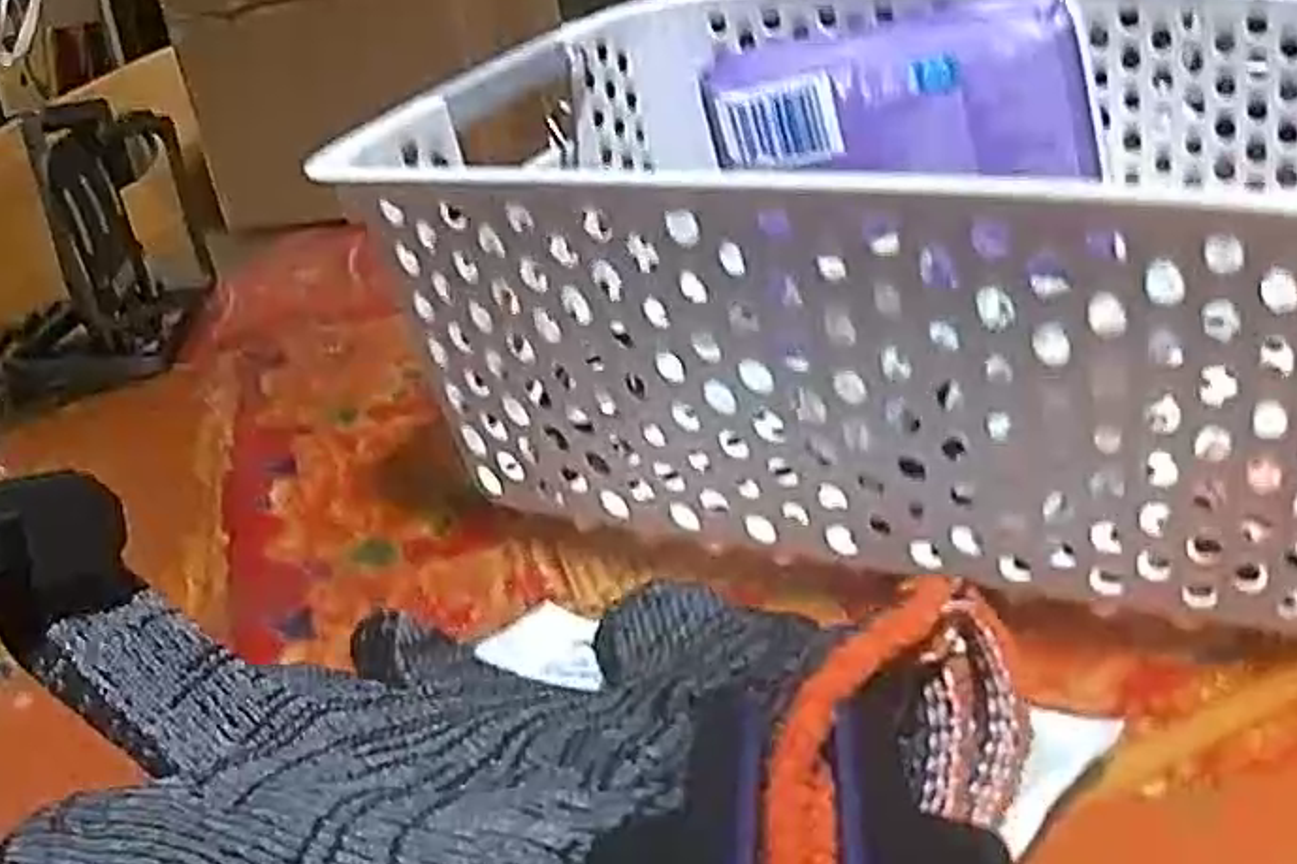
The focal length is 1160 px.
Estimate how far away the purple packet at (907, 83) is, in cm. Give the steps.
Physical span ≈ 11.8 cm
Edge pixels: (703, 83), (1085, 83)
Span in the image = 1085 − 703 = 382 px
Depth = focal length × physical span / span in the image = 1160 × 11.8 / 382 = 35.8 cm
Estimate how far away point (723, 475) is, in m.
0.297
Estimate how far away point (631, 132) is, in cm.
44.2
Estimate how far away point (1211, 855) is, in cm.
22.2
